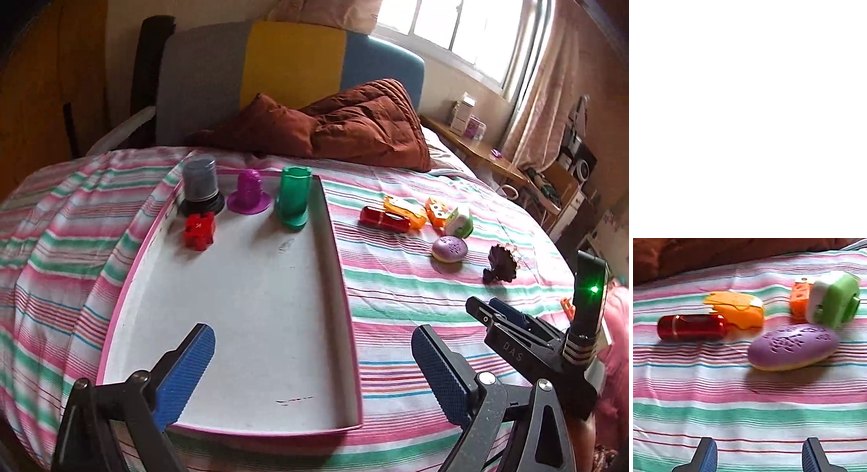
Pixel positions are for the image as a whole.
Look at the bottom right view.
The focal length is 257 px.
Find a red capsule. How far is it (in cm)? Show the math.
Location: (692, 327)
Opposite edges: (691, 314), (693, 341)
Size in the image = √((693 - 691)² + (341 - 314)²) = 27 px
Physical size ≈ 2.6 cm
Depth = focal length · physical size / size in the image = 257 · 2.6 / 27 = 24.7 cm
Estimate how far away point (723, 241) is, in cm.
35.9
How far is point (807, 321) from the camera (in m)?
0.254
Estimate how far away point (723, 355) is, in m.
0.232
